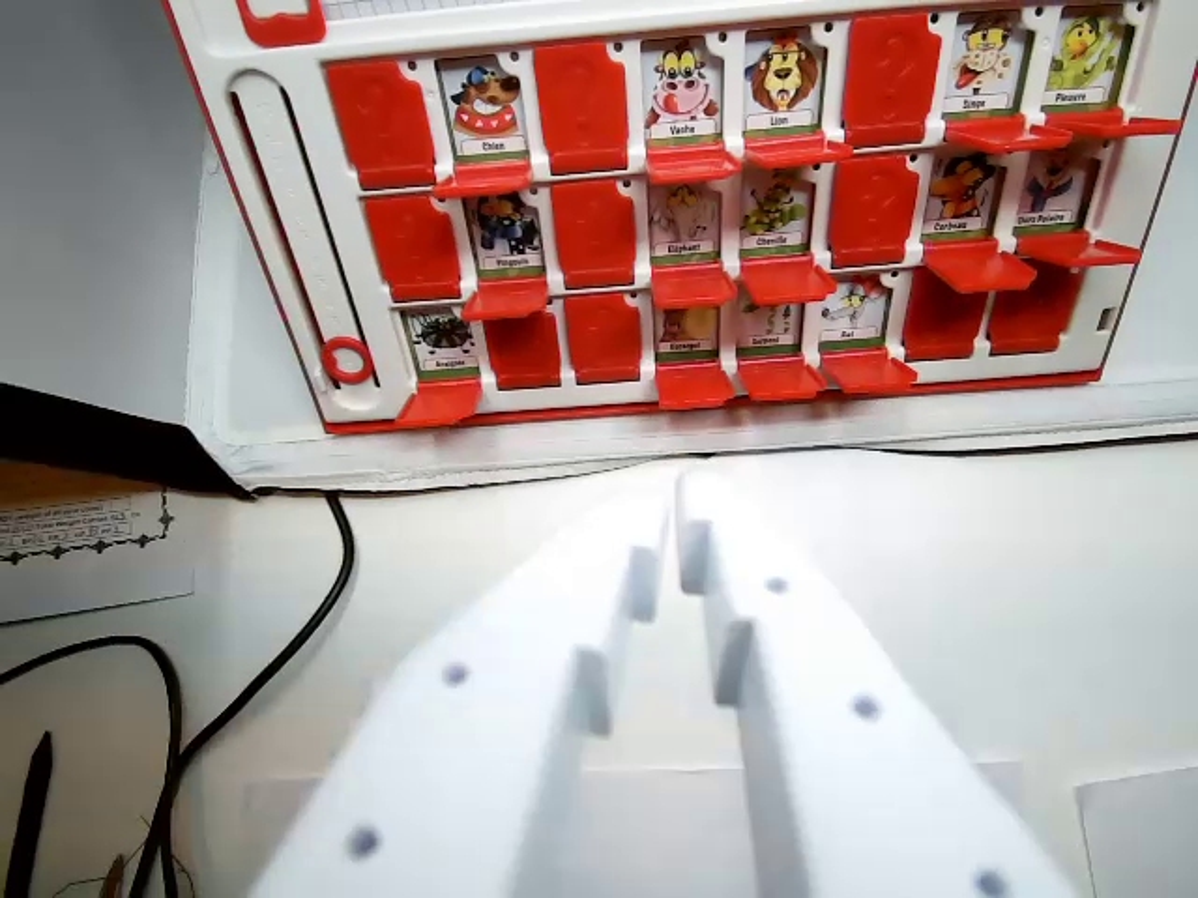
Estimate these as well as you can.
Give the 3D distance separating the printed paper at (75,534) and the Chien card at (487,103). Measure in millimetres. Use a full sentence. A string stretched from the printed paper at (75,534) to the Chien card at (487,103) would measure 253 mm.
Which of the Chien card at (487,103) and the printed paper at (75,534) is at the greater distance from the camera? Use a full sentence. Of the pair the Chien card at (487,103) and the printed paper at (75,534), the one farther out is the printed paper.
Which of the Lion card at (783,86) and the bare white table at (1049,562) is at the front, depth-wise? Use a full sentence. Between the bare white table at (1049,562) and the Lion card at (783,86), the nearer to the camera turns out to be the Lion card.
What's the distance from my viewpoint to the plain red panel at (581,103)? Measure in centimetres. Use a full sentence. The camera is separated from the plain red panel at (581,103) by 20.5 cm.
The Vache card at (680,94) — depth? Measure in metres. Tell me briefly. The depth of the Vache card at (680,94) is 0.209 m.
